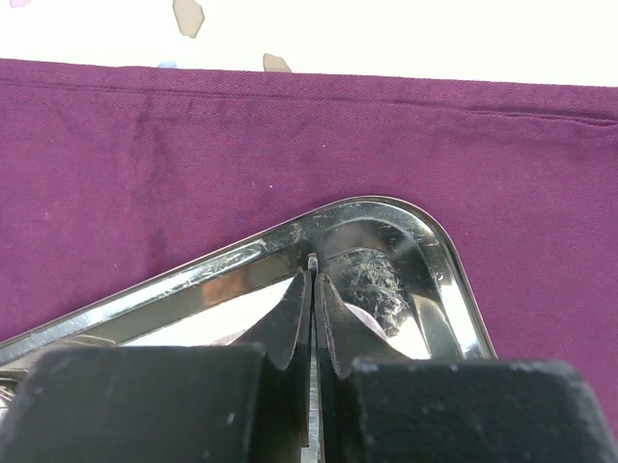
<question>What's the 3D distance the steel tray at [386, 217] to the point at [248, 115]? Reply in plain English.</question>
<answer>The real-world distance between the steel tray at [386, 217] and the point at [248, 115] is approximately 6.3cm.</answer>
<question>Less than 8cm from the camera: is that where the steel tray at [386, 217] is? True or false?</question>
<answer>false</answer>
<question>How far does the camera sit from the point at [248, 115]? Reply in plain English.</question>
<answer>The photo places the point at [248, 115] at a depth of 14.0cm.</answer>
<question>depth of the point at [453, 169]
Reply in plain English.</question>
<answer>Relative to the camera, the point at [453, 169] sits at a depth of 13.8cm.</answer>
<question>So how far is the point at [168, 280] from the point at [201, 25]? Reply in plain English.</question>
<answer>Measured in 3D, the distance from the point at [168, 280] to the point at [201, 25] is 9.7cm.</answer>
